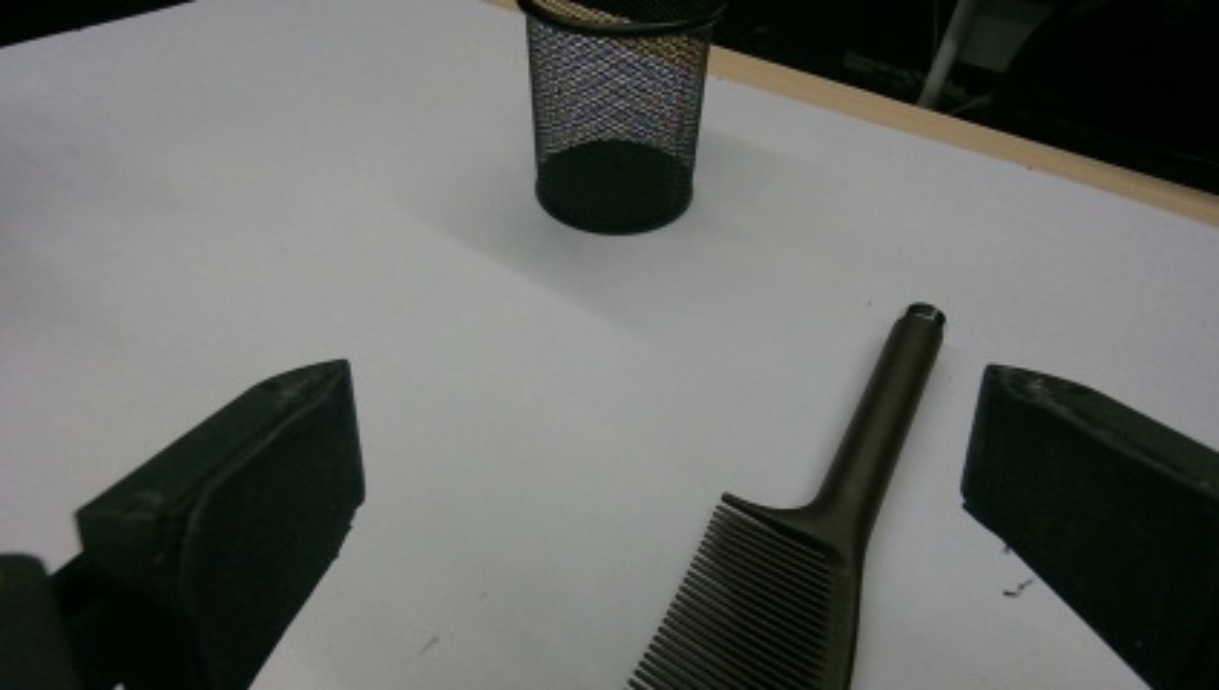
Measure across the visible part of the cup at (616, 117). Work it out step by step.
Actual size: about 7.6 cm
Edges: (533, 117), (700, 117)
Apparent size = 700 - 533 = 167 px
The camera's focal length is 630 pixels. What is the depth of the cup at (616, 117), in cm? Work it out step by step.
Distance from the camera = focal length * actual size / apparent size = 630 * 7.6 / 167 = 28.7 cm
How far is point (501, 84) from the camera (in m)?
0.418
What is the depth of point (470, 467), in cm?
21.4
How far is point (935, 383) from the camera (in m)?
0.244
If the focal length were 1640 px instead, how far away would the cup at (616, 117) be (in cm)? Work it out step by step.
Distance from the camera = focal length * actual size / apparent size = 1640 * 7.6 / 167 = 74.6 cm
